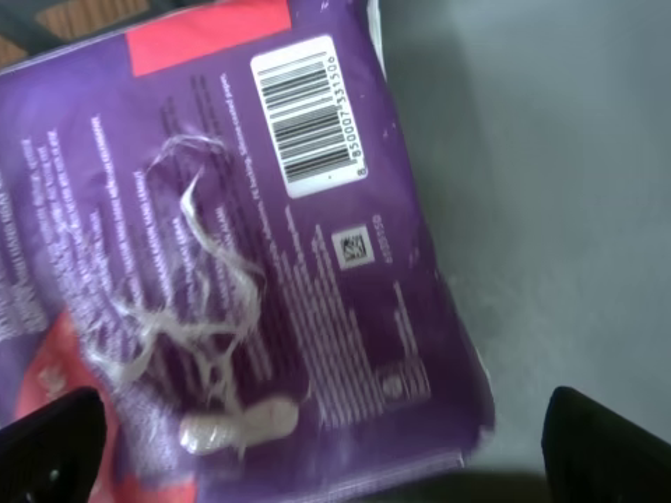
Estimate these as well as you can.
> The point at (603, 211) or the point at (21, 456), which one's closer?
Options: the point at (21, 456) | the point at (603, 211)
the point at (21, 456)
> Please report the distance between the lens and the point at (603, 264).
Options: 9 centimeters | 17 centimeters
17 centimeters
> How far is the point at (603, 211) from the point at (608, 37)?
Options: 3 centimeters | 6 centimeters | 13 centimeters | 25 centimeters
6 centimeters
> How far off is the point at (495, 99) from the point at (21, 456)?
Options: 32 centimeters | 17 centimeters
17 centimeters
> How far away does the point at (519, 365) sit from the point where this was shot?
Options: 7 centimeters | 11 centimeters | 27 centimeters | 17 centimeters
17 centimeters
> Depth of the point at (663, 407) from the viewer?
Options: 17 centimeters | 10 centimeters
17 centimeters
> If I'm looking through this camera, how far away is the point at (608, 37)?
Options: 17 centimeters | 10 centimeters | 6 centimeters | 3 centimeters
17 centimeters
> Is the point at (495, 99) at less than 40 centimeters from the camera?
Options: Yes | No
Yes
